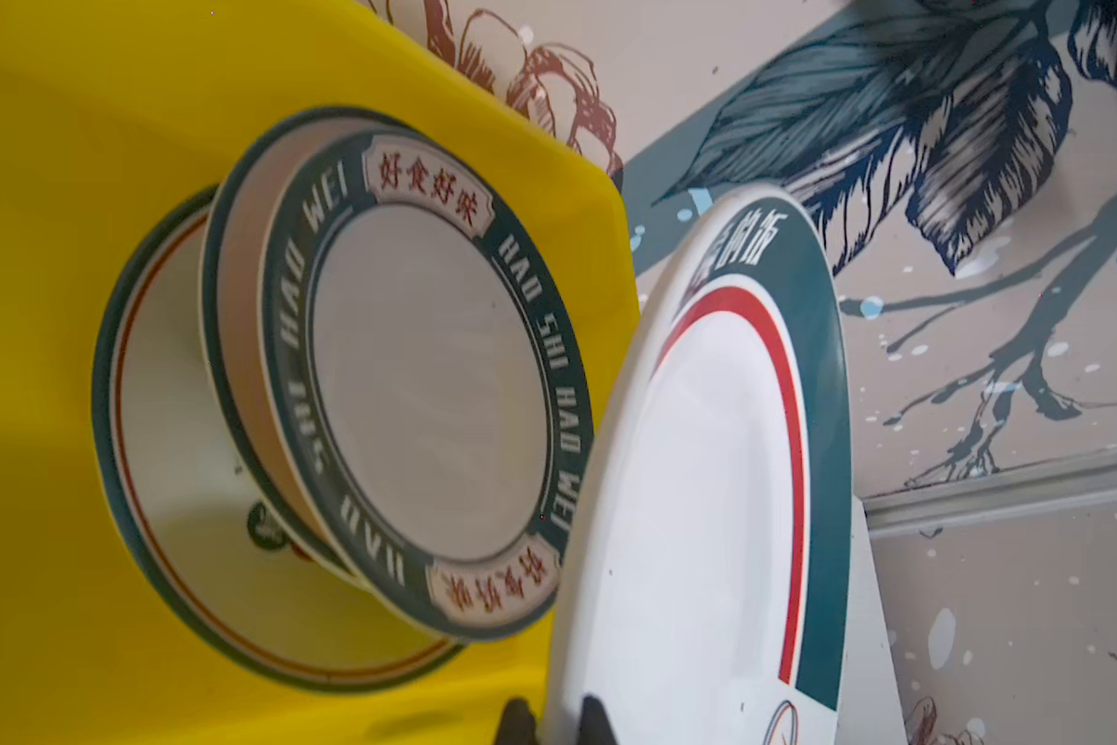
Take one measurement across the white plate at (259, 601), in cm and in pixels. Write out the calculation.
True size ≈ 14.8 cm
Edge pixels: (120, 279), (345, 691)
Apparent size = √((345 − 120)² + (691 − 279)²) = 469 px
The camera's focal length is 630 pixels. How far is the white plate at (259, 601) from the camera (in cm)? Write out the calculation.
Depth = focal length × true size / apparent size = 630 × 14.8 / 469 = 19.9 cm
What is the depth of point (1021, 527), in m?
0.73
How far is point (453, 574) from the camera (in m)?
0.21
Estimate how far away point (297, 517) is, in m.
0.17
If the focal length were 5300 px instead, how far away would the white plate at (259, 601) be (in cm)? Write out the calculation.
Depth = focal length × true size / apparent size = 5300 × 14.8 / 469 = 167.2 cm
